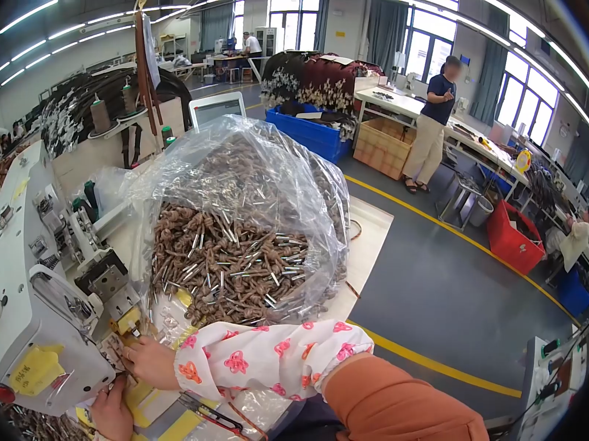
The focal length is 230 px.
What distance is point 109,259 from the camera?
11.39 inches

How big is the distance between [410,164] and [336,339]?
2550 millimetres

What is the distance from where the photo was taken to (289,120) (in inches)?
89.94

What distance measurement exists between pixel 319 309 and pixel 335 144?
2.14m

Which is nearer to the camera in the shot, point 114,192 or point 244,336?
point 244,336

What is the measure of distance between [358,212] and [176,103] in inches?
37.77

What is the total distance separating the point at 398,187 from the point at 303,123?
1358mm

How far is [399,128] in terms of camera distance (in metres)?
2.94

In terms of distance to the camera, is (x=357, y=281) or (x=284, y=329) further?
(x=357, y=281)

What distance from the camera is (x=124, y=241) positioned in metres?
0.40

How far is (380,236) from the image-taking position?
511mm

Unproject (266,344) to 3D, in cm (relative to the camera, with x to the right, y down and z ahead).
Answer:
(-3.3, 15.6, 25.1)

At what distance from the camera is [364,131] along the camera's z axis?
7.902ft

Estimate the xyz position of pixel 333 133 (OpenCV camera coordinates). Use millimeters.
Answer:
(393, -865, 2119)

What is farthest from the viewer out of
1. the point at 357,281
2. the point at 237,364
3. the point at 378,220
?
the point at 378,220

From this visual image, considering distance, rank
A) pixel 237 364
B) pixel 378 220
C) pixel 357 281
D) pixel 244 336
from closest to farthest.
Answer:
pixel 237 364, pixel 244 336, pixel 357 281, pixel 378 220

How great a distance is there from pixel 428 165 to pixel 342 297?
2.43 meters

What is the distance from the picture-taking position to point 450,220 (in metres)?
2.10

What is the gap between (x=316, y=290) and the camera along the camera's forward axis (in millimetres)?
358

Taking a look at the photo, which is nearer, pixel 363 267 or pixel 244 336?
pixel 244 336

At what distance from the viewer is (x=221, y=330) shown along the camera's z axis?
262mm

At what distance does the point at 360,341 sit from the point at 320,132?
7.356 feet

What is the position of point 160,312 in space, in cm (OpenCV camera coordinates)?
(-23.2, 16.4, 32.4)
